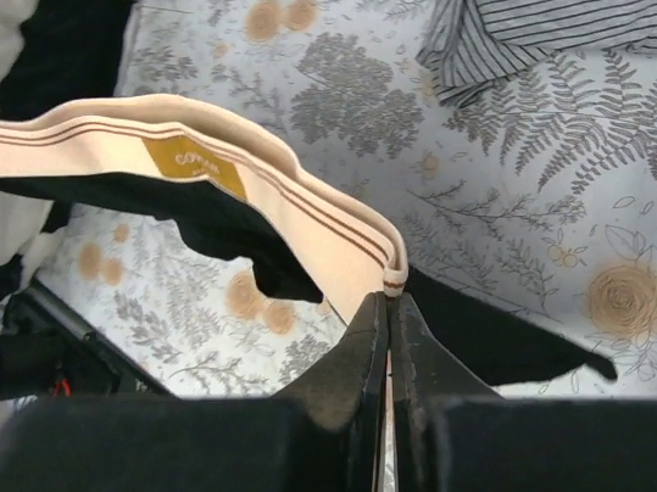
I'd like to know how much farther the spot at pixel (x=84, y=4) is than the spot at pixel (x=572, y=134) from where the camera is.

The distance from the camera to the spot at pixel (x=84, y=4) minus the distance to the spot at pixel (x=572, y=134) comes out to 20.7 centimetres.

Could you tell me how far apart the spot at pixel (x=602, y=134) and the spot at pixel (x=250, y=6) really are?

Going straight from the spot at pixel (x=602, y=134) to the spot at pixel (x=250, y=6) covers 32.4 centimetres.

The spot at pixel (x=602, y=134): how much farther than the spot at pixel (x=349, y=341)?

Behind the spot at pixel (x=349, y=341), at a greater camera distance, sits the spot at pixel (x=602, y=134), by 19.6 centimetres.

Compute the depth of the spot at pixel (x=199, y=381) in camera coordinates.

The depth of the spot at pixel (x=199, y=381) is 47.3 centimetres.

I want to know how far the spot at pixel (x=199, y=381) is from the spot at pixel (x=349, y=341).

A string stretched from the spot at pixel (x=199, y=381) to the spot at pixel (x=349, y=341) would measure 40.0 centimetres.

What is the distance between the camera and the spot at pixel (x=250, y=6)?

From the viewpoint of this photo, the spot at pixel (x=250, y=6) is 47.1 centimetres away.

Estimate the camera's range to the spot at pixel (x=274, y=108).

From the lens, the spot at pixel (x=274, y=108) is about 44.7 centimetres away.

